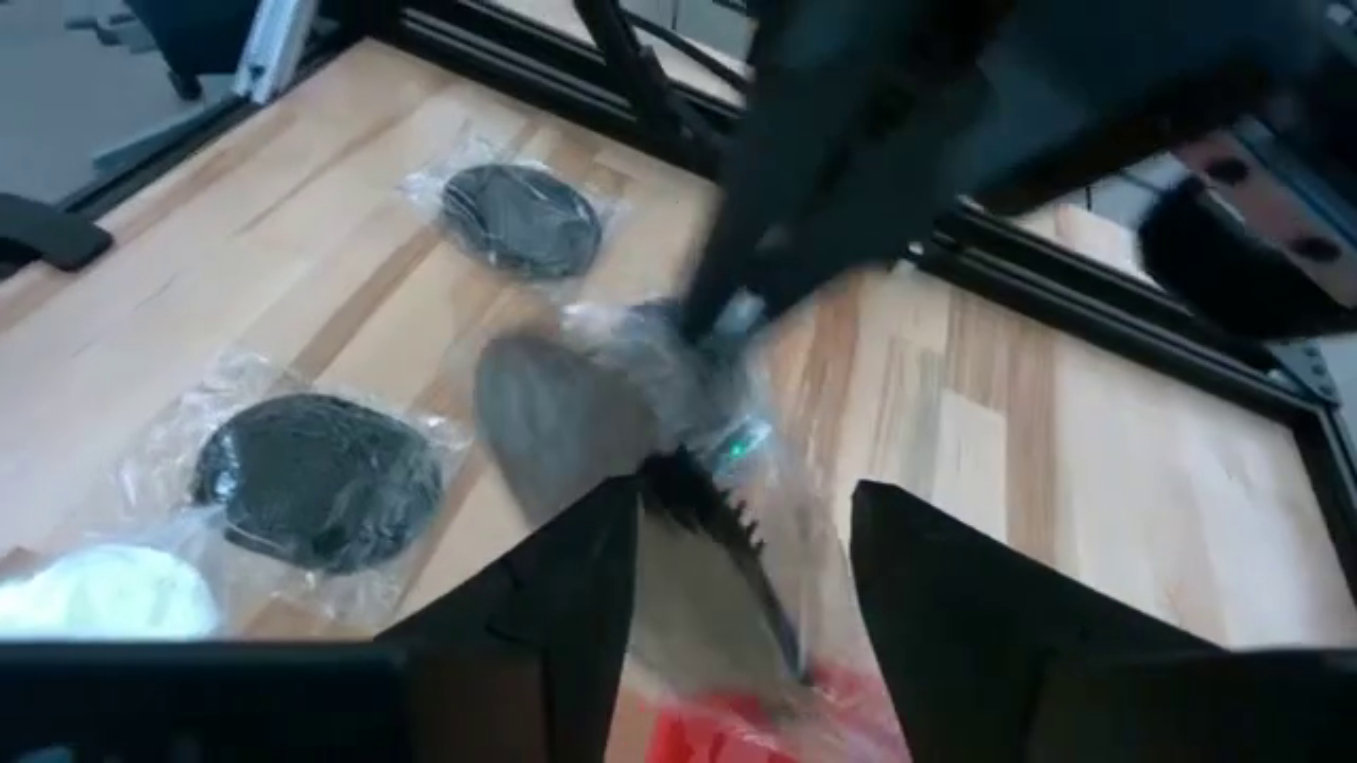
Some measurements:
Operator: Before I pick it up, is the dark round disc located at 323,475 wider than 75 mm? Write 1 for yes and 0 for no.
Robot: 1
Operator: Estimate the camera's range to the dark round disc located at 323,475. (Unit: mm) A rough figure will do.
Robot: Depth: 287 mm.
